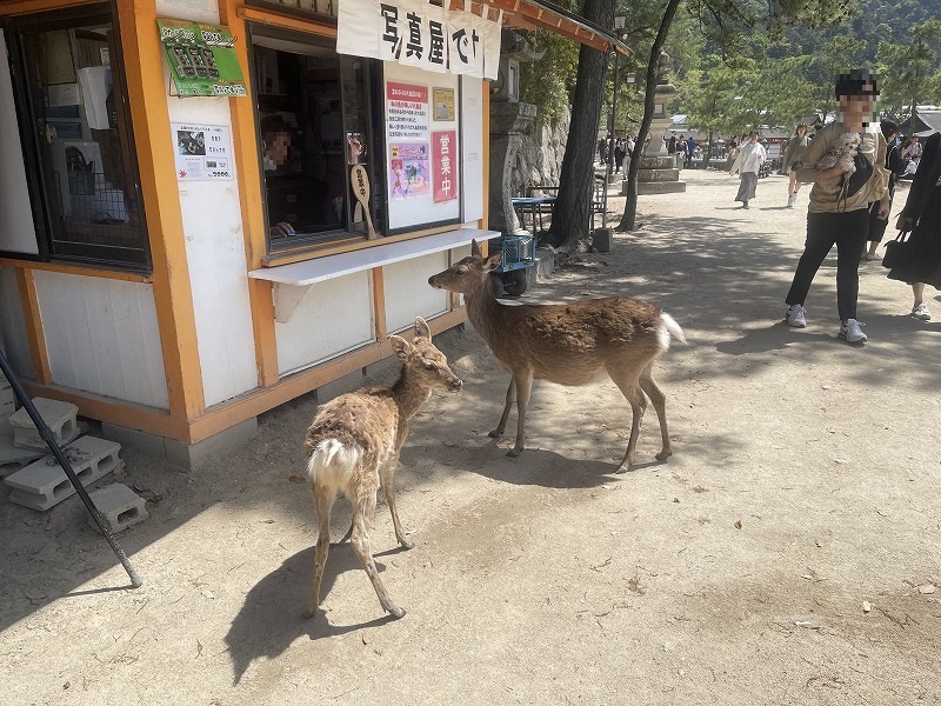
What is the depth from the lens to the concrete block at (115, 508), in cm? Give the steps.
Edge pixels: (109, 484), (131, 527)
Real size parallel to the image plane ≈ 26.2 cm
Size in pixels = sqrt((131 - 109)^2 + (527 - 484)^2) = 48 px
Focal length ≈ 710 px
Distance from the camera = focal length * real size / size in pixels = 710 * 26.2 / 48 = 387.5 cm
